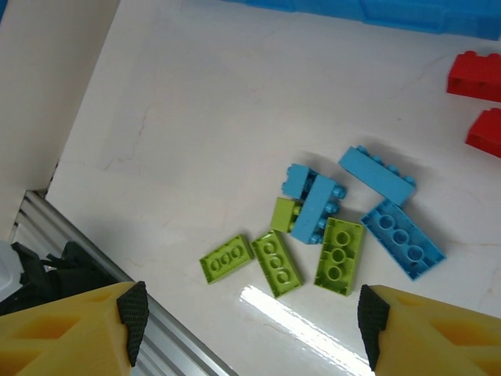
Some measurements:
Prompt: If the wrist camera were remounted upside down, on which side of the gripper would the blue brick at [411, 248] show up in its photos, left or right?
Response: left

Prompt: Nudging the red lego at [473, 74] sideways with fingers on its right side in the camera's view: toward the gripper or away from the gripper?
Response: toward the gripper

